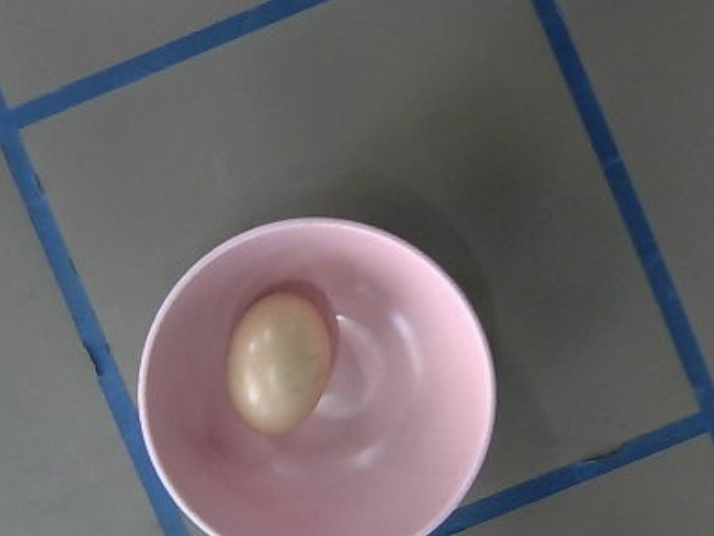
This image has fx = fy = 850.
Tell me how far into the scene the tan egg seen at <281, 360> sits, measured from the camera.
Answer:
34.9 centimeters.
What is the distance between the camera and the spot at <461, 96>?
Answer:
37.0 centimeters.
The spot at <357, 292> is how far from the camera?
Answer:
35.8 centimeters.
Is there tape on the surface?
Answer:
Yes, strips of tape.
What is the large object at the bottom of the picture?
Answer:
A pink bowl.
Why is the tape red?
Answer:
It isn't red; it's blue.
